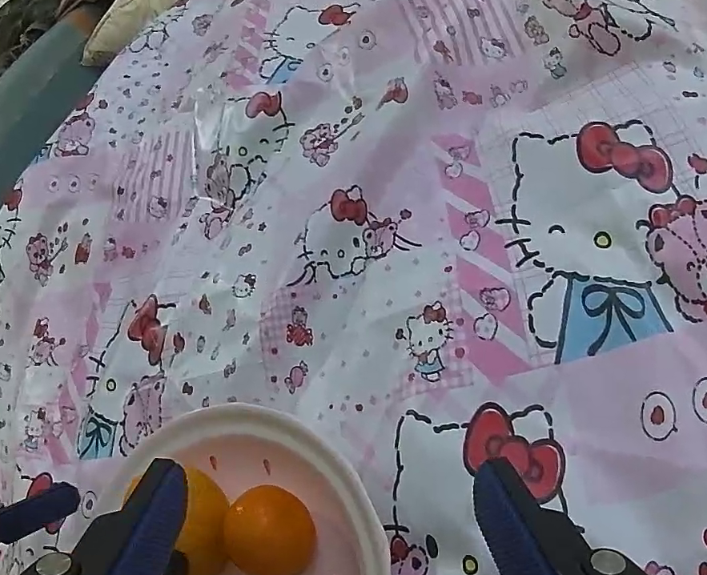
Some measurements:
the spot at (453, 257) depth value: 9.7 inches.
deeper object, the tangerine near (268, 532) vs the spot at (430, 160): The spot at (430, 160).
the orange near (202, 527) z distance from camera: 8.0 inches.
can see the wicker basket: Nope.
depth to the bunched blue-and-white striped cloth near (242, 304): Not found.
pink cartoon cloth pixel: (591, 207)
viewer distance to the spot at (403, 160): 11.6 inches.
